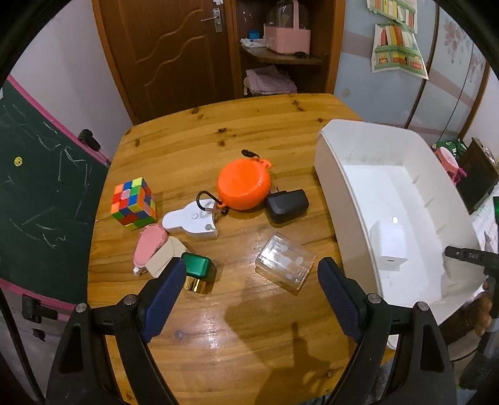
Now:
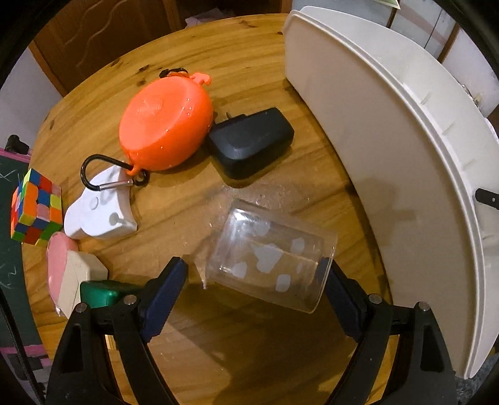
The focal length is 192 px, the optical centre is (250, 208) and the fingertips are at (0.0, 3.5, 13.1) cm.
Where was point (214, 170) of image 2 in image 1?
[265, 216]
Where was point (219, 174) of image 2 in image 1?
[267, 219]
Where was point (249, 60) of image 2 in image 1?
[294, 146]
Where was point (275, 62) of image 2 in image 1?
[311, 151]
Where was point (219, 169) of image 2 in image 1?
[268, 216]
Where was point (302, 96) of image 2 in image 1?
[320, 181]
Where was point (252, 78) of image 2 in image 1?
[293, 162]
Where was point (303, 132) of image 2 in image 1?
[315, 204]
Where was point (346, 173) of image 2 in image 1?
[333, 229]
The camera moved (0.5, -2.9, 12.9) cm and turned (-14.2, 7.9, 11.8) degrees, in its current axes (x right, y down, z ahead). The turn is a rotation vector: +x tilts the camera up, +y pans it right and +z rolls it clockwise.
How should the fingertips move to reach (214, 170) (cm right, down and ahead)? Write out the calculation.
In image 1: (265, 216)
Lens distortion: small
Corrected for the turn = (265, 216) rotated by (14.2, -7.9, -11.8) degrees = (235, 168)
Shift in x = 235 - 214 = 21 px
Pixels from centre = 235 - 250 = -15 px
Depth = (focal length · move right - pixels from centre · move ahead) / shift = (192 · 0.5 - (-15) · 12.9) / 21 = (96 - (-193.5)) / 21 = 289.5 / 21 = 13.8 cm
Right of the camera = (x - centre x) · depth / focal length = (214 - 250) · 13.8 / 192 = -2.6 cm
Down from the camera = (y - centre y) · depth / focal length = (170 - 208) · 13.8 / 192 = -2.7 cm
Offset = (right, down, depth) - fingertips = (-2.6, -2.7, 13.8) - (0.0, 3.5, 13.1) = (-2.6, -6.2, 0.7) cm
Would closing now pinch that exact spot? no
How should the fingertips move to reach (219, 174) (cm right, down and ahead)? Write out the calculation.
In image 1: (267, 219)
Lens distortion: small
Corrected for the turn = (267, 219) rotated by (14.2, -7.9, -11.8) degrees = (238, 170)
Shift in x = 238 - 219 = 19 px
Pixels from centre = 238 - 250 = -12 px
Depth = (focal length · move right - pixels from centre · move ahead) / shift = (192 · 0.5 - (-12) · 12.9) / 19 = (96 - (-154.8)) / 19 = 250.8 / 19 = 13.2 cm
Right of the camera = (x - centre x) · depth / focal length = (219 - 250) · 13.2 / 192 = -2.1 cm
Down from the camera = (y - centre y) · depth / focal length = (174 - 208) · 13.2 / 192 = -2.3 cm
Offset = (right, down, depth) - fingertips = (-2.1, -2.3, 13.2) - (0.0, 3.5, 13.1) = (-2.1, -5.8, 0.1) cm
Would closing now pinch that exact spot? no
